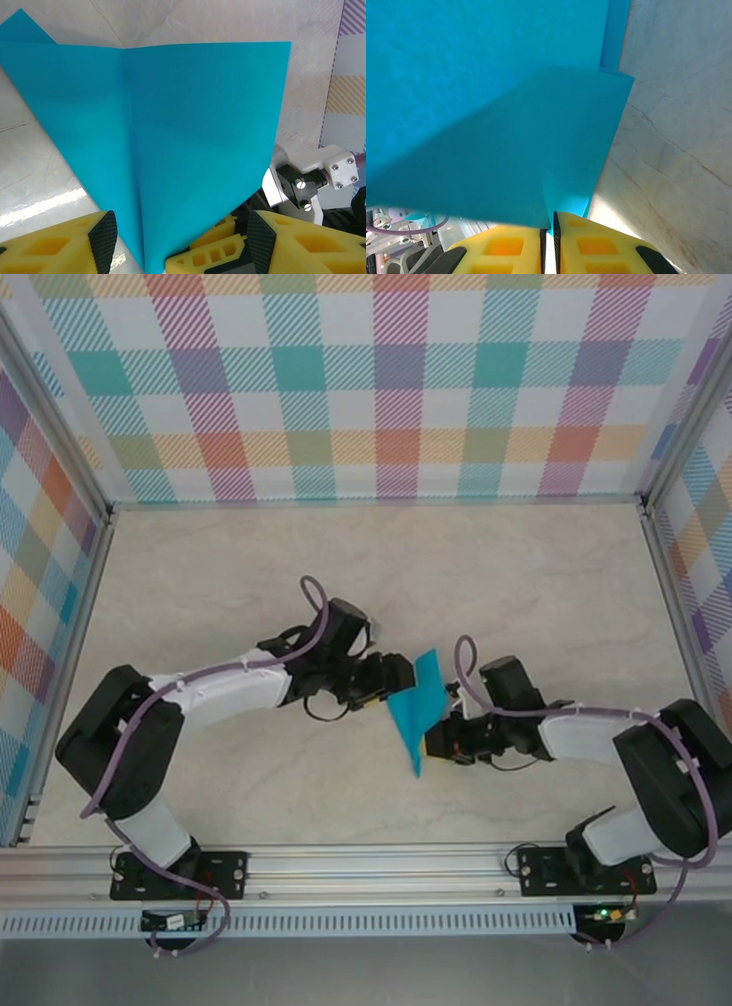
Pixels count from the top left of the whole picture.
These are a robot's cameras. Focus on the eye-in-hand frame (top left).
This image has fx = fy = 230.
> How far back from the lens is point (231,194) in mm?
162
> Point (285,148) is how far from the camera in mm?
379
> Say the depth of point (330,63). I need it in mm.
454
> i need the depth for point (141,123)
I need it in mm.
147
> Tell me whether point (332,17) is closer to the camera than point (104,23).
No.
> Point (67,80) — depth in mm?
119
